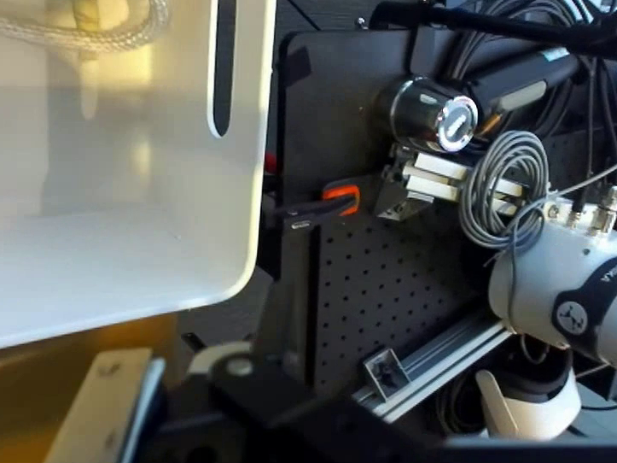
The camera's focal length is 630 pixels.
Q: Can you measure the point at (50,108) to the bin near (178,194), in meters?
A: Roughly 0.104 m
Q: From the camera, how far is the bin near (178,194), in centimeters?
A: Roughly 47.6 cm
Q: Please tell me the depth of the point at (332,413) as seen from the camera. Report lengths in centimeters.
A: Roughly 9.5 cm
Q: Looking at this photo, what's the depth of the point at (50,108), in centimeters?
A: Roughly 45.7 cm
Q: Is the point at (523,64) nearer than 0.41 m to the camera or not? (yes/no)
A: No
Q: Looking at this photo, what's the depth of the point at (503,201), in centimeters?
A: Roughly 71.8 cm
